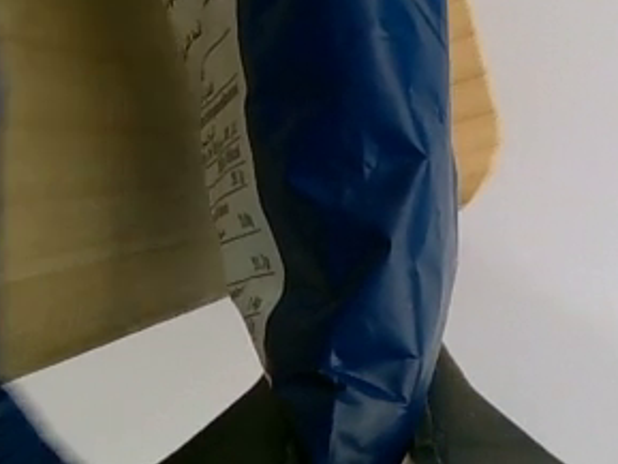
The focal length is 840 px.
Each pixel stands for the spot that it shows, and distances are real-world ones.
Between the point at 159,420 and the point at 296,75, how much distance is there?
0.52m

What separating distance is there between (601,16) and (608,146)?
69mm

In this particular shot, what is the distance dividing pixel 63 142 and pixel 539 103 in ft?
1.06

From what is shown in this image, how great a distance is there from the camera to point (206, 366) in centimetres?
55.6

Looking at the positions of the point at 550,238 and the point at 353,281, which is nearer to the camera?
the point at 353,281

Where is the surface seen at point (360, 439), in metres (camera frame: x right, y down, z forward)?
(0.006, 0.024, 0.096)

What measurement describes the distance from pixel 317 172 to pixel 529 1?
33.0cm

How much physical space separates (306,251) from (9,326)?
0.05m

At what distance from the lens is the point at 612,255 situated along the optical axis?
1.490 feet

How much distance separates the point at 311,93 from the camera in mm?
100

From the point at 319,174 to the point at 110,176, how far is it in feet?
0.20

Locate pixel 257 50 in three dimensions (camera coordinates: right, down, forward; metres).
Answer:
(-0.006, -0.023, 0.106)

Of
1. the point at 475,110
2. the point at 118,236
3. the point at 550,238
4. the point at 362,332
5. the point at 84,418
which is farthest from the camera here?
the point at 84,418

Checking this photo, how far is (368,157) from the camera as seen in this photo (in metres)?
0.10

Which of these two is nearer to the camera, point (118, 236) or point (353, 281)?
point (353, 281)

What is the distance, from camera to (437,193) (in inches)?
3.97

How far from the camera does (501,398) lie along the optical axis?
0.52m

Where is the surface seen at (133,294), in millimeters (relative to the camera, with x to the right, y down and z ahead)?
(-30, 11, 148)

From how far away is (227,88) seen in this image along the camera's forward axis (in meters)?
0.11

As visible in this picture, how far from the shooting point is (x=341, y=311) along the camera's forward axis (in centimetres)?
9.7

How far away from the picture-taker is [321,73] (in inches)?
3.91

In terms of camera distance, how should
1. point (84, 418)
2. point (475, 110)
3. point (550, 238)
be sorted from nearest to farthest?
1. point (475, 110)
2. point (550, 238)
3. point (84, 418)

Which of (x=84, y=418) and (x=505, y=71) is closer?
(x=505, y=71)
